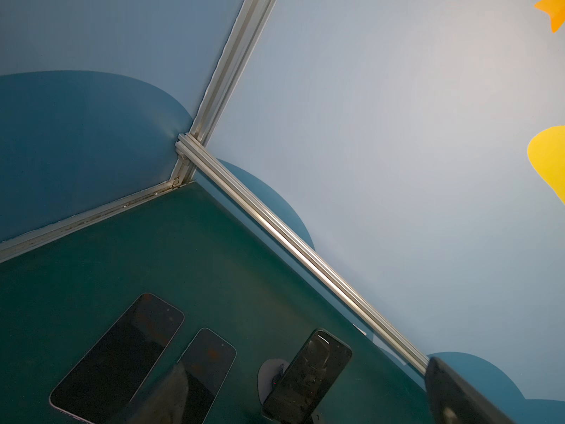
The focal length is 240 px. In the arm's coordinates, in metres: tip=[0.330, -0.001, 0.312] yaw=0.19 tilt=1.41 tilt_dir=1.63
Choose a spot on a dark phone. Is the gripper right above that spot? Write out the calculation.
Dark phone: pixel (94, 392)
Where the gripper would land: below the picture
Offset right in the picture ≈ -0.058 m
Offset up in the picture ≈ 0.066 m
Picture right, in the arm's axes = (cos(yaw), sin(yaw)) = (cos(0.19), sin(0.19)) = (0.982, 0.189)
Picture up, in the arm's axes = (-sin(yaw), cos(yaw)) = (-0.189, 0.982)
Move = offset right × picture right + offset up × picture up = -0.058 × (0.982, 0.189) + 0.066 × (-0.189, 0.982) = (-0.069, 0.054) m
New position = tip + move = (0.330, -0.001) + (-0.069, 0.054) = (0.261, 0.053) m
Distance to move = √((-0.069)² + 0.054²) = 0.088 m
Lined up (within 0.02 m)? 0.088 ≥ 0.02, so no
